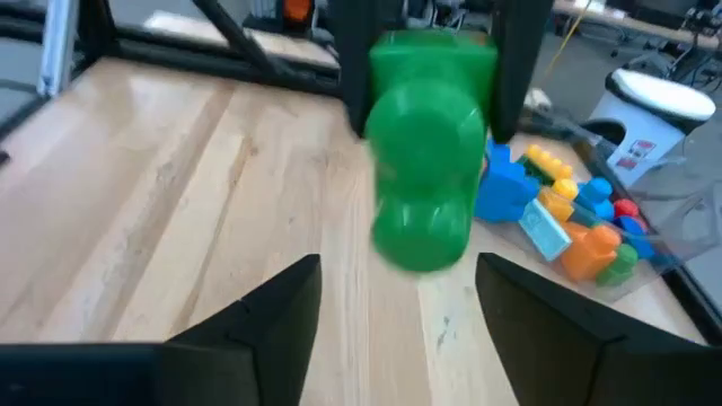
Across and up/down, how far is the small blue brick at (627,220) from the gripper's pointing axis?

right: 27.9 cm, down: 10.0 cm

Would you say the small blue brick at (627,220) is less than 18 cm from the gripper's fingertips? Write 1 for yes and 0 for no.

0

